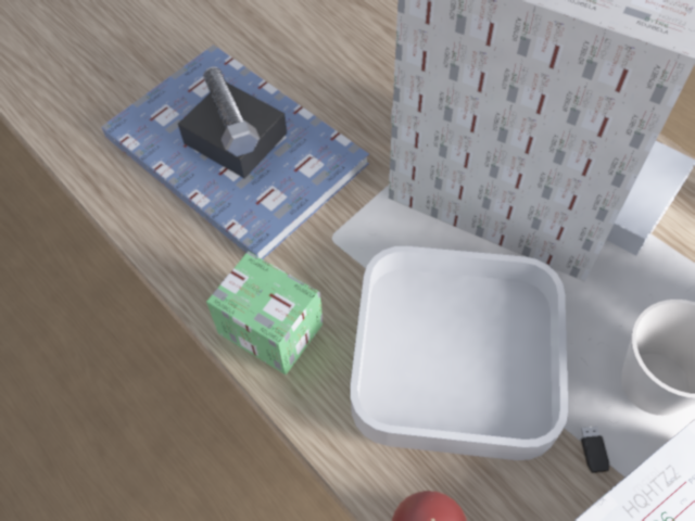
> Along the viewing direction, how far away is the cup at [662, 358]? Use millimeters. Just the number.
719
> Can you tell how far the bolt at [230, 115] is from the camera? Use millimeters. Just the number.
782
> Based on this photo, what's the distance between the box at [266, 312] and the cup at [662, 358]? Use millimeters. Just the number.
366
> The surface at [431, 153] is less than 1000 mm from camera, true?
Yes
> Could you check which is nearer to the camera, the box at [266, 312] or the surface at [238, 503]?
box at [266, 312]
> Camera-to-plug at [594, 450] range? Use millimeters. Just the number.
671
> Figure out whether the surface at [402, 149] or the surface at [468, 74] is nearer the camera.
surface at [468, 74]
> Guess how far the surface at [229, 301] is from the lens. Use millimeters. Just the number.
686
